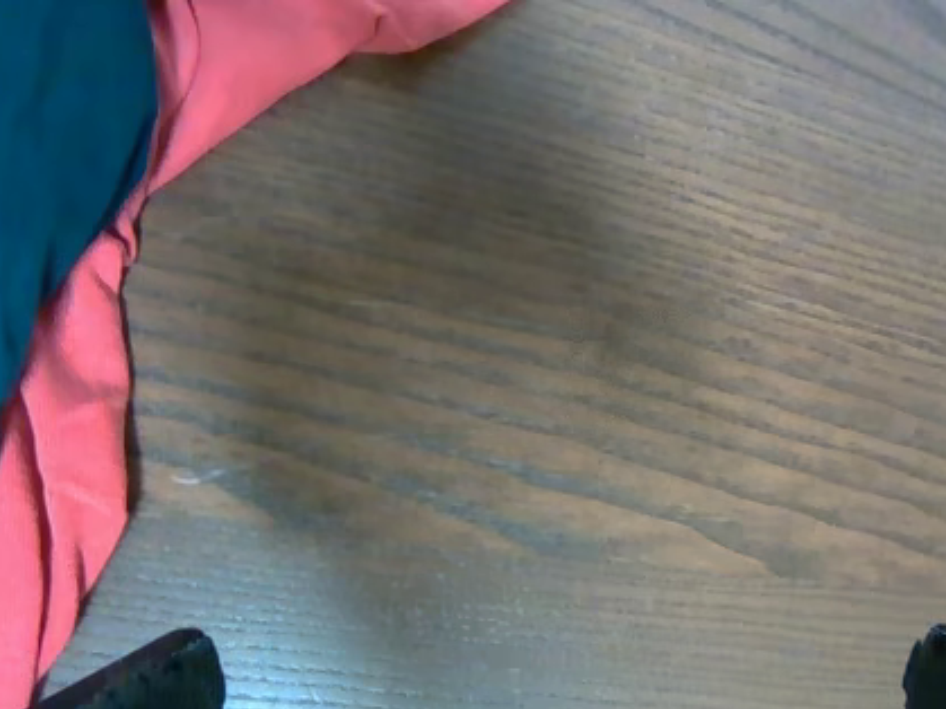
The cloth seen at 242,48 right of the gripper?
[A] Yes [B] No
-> B
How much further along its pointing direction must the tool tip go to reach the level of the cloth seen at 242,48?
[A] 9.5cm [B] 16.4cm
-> B
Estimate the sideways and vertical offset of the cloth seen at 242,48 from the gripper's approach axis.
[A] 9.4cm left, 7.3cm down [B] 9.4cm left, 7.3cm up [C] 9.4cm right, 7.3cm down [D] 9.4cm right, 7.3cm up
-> B
